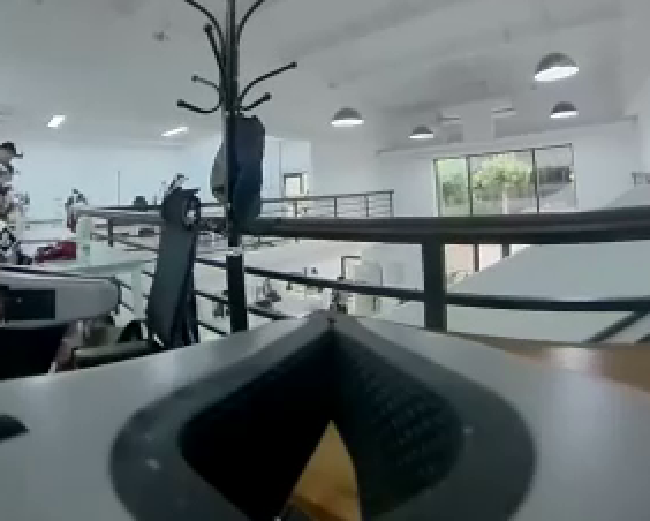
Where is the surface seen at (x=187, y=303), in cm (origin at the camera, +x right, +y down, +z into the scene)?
(-54.6, 18.7, 138.7)

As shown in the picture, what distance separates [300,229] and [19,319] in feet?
3.83

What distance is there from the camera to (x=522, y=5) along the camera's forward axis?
341.9 centimetres

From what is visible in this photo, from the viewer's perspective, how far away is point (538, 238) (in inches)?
32.97

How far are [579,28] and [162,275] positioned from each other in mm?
6104

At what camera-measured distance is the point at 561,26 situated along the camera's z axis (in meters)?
3.77

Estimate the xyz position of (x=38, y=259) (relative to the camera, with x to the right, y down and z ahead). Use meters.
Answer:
(-1.807, 0.102, 1.888)

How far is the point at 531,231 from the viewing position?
0.84 meters

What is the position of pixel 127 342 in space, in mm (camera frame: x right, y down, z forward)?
(-793, 368, 1360)

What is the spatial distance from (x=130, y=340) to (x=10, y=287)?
1.39m

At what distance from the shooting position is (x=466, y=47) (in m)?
4.54

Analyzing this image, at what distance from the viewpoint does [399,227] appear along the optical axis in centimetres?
107.6

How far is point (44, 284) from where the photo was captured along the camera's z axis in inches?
7.42

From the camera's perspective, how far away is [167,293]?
1.45m

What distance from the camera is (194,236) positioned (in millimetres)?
1336

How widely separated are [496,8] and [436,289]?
15.297 ft
